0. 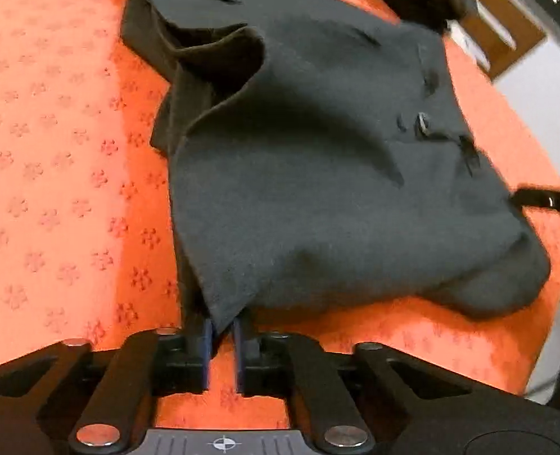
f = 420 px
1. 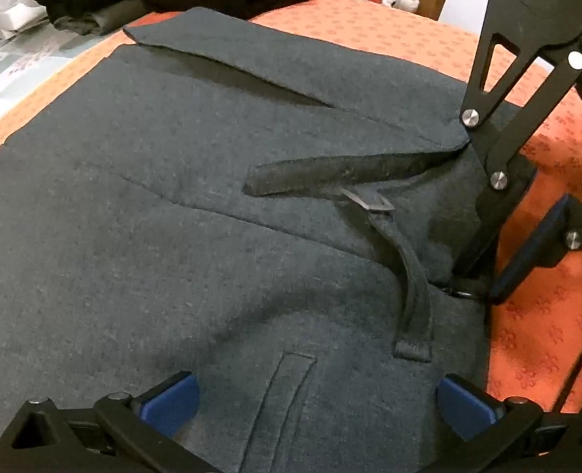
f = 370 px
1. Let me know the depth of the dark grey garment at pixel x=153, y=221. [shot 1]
~18.9 cm
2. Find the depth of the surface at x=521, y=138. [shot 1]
~12.4 cm
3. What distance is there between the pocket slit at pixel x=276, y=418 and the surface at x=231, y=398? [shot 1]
~2.1 cm
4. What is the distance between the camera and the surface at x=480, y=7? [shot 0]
~111.7 cm
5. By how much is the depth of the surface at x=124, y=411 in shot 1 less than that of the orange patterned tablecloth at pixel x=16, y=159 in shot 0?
10.0 cm
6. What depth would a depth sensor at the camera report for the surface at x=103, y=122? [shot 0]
~22.1 cm
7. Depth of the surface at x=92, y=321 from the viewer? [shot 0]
~16.7 cm
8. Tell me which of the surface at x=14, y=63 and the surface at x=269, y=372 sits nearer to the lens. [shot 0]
the surface at x=269, y=372
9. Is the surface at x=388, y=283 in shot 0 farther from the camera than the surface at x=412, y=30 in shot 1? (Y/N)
N
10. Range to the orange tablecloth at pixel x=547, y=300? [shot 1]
~17.2 cm
